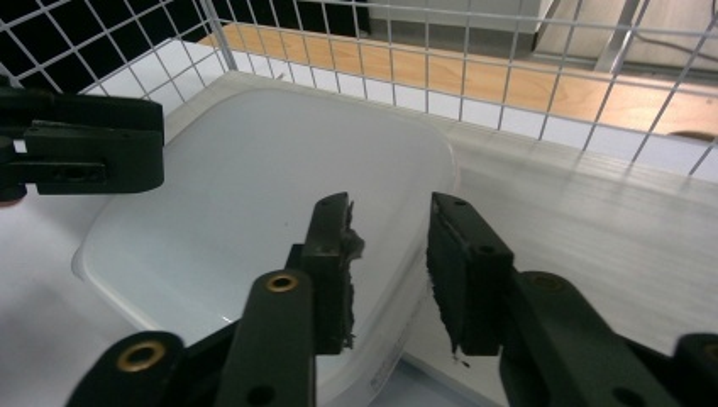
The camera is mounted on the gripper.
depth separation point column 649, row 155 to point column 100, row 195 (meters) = 0.048
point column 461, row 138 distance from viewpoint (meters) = 0.238
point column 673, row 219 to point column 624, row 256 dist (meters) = 0.036
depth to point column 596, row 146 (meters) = 0.239
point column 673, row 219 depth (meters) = 0.178
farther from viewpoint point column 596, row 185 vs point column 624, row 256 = point column 596, row 185
